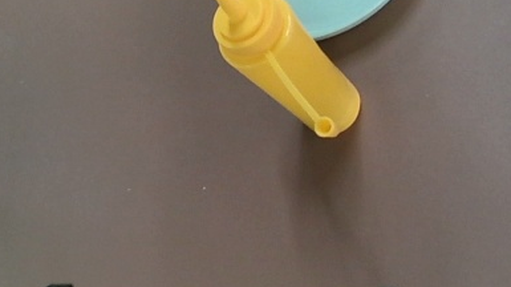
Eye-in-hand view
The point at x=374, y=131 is 0.0 cm above the table.
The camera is 35.4 cm above the table.
